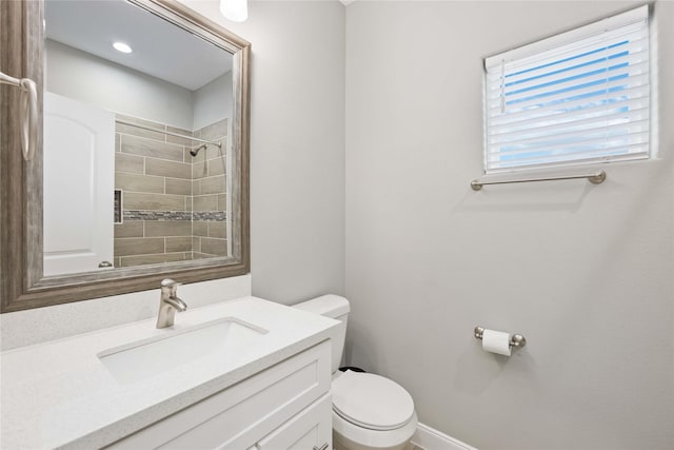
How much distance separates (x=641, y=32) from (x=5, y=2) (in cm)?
200

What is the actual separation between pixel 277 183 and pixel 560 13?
141 cm

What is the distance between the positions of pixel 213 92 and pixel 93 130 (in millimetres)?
472

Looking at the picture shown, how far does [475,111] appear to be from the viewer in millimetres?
1403

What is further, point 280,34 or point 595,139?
point 280,34

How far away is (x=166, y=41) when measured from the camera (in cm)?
109

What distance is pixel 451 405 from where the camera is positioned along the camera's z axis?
1481 millimetres

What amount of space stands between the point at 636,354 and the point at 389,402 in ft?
3.10

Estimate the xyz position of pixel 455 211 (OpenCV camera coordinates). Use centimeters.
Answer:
(60, -7, 146)

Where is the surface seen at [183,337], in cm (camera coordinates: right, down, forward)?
(-50, 37, 95)

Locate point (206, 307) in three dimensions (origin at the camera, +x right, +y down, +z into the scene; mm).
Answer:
(-521, 329, 1165)

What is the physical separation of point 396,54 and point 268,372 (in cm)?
171

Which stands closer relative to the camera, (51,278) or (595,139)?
(51,278)

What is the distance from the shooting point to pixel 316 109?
1.68 meters

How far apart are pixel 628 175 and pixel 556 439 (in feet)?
3.59

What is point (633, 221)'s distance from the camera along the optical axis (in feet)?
3.49

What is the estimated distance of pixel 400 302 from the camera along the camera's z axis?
1.66 metres

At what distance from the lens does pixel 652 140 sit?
104cm

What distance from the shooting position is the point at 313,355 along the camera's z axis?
90 centimetres

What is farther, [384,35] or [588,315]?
[384,35]

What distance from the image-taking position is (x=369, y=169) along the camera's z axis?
1.79 m

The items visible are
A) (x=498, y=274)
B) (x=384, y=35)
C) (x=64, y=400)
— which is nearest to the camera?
(x=64, y=400)

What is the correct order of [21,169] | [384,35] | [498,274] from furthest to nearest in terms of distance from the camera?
[384,35]
[498,274]
[21,169]
